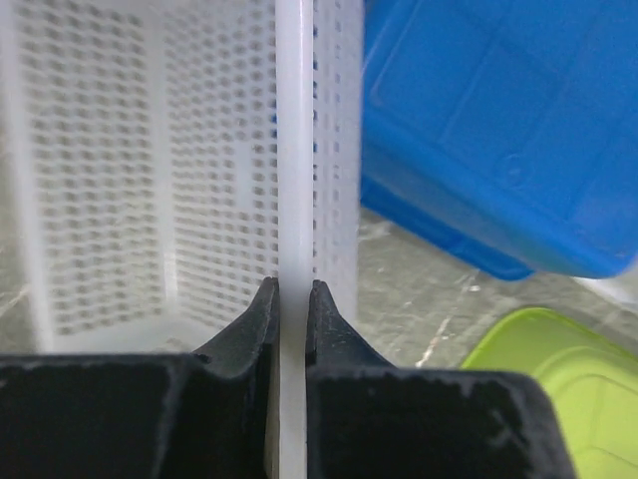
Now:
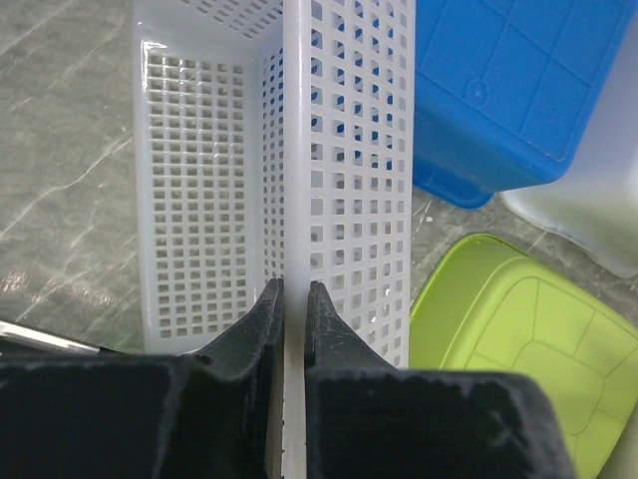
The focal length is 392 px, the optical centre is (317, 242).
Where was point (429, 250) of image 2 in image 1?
[471, 322]
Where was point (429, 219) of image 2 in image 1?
[474, 288]
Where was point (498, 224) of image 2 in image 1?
[560, 296]
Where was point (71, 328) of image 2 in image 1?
hidden
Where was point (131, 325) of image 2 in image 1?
hidden
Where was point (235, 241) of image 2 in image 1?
hidden
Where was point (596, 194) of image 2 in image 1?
out of view
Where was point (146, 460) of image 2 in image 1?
on the gripper
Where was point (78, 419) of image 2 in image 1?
on the gripper
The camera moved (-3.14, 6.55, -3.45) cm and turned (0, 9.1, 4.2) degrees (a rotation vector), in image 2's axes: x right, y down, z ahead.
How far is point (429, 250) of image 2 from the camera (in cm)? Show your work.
Same point in image 1: (471, 322)
Lens distortion: small
Corrected for the turn = (471, 322) rotated by (0, -9.1, -4.2) degrees = (408, 309)
Parallax in y = 309 − 250 = 59 px
Pixels from centre = 309 − 242 = 67 px
Depth = (focal length × move down − pixels from centre × move ahead) ÷ parallax = (392 × 6.55 − 67 × (-3.45)) ÷ 59 = (2567.6 − (-231.15)) ÷ 59 = 2798.75 ÷ 59 = 47.4 cm
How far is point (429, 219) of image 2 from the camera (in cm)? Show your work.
Same point in image 1: (474, 288)
Lens distortion: small
Corrected for the turn = (474, 288) rotated by (0, -9.1, -4.2) degrees = (408, 277)
Parallax in y = 277 − 219 = 58 px
Pixels from centre = 277 − 242 = 35 px
Depth = (focal length × move down − pixels from centre × move ahead) ÷ parallax = (392 × 6.55 − 35 × (-3.45)) ÷ 58 = (2567.6 − (-120.75)) ÷ 58 = 2688.35 ÷ 58 = 46.4 cm
